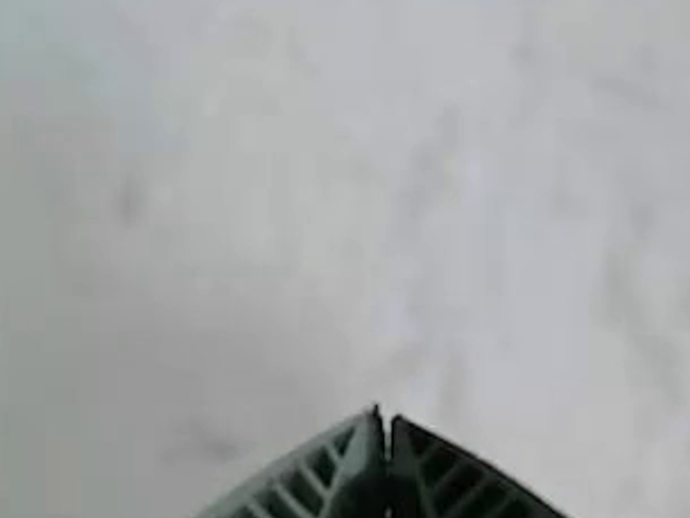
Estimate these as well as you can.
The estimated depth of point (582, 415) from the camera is 161 mm.
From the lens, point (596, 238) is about 166 mm away.
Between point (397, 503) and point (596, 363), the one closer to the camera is point (397, 503).
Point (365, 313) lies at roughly 171 mm from the camera.
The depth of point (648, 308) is 162 mm.
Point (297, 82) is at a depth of 182 mm.
